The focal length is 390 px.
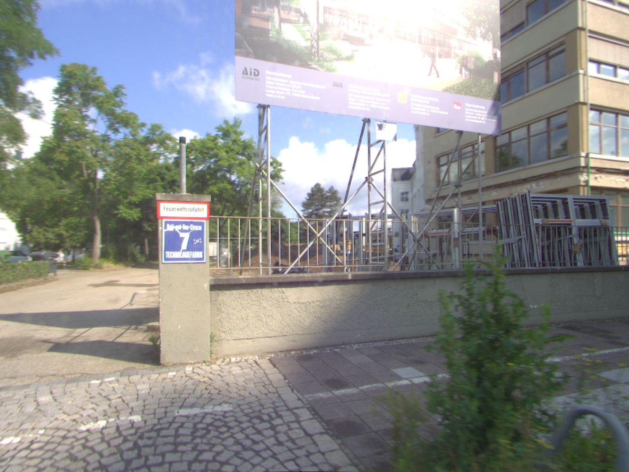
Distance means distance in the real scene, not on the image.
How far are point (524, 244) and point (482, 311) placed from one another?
2980mm

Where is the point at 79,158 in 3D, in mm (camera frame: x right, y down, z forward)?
(-15550, -4904, 25315)

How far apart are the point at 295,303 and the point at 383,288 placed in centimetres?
141

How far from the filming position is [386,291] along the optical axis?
587 centimetres

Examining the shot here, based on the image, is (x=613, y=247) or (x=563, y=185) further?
(x=563, y=185)

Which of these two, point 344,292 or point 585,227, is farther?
point 585,227

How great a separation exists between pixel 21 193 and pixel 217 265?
14.3 metres

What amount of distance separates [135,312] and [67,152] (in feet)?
70.0

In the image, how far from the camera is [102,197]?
31.3 metres

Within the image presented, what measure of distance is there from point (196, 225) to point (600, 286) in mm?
7536

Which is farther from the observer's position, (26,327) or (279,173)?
(279,173)

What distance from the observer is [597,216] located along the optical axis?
962cm

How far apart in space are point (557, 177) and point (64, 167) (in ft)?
107

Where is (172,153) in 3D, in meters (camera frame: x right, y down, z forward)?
(-1.82, -1.01, 4.93)

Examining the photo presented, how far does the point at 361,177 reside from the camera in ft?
23.2

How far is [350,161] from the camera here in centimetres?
737

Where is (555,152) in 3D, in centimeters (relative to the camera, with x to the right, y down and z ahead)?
(1739, -581, 2829)

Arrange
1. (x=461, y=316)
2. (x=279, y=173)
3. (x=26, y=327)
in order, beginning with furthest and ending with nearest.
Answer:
(x=279, y=173)
(x=26, y=327)
(x=461, y=316)

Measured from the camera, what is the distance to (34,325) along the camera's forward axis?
7.39 m

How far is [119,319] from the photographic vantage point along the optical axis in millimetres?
8243

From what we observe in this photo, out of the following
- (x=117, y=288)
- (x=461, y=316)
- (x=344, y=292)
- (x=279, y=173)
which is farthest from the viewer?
(x=279, y=173)

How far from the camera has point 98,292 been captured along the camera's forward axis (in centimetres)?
1449

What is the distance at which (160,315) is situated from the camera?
8527 millimetres
